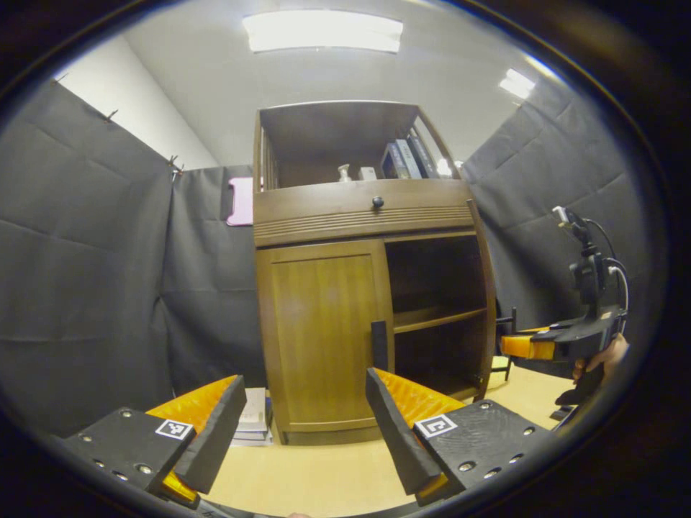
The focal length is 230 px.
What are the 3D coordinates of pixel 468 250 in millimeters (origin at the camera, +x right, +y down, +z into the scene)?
(305, -23, 513)

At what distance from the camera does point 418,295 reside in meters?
0.575

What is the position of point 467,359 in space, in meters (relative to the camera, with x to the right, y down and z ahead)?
(0.326, 0.281, 0.480)

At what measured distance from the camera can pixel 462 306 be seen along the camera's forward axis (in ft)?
1.722

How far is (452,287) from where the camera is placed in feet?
1.904

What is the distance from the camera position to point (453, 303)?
55.8cm

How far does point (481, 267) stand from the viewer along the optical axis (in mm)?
465

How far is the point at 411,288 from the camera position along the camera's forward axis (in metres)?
0.574

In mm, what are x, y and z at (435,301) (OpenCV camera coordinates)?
(245, 127, 579)

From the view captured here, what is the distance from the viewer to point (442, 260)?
0.589 m

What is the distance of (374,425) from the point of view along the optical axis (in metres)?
0.386

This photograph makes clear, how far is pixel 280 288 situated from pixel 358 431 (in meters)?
0.402

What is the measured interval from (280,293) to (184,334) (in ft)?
2.288

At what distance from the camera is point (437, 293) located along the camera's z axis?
584 mm
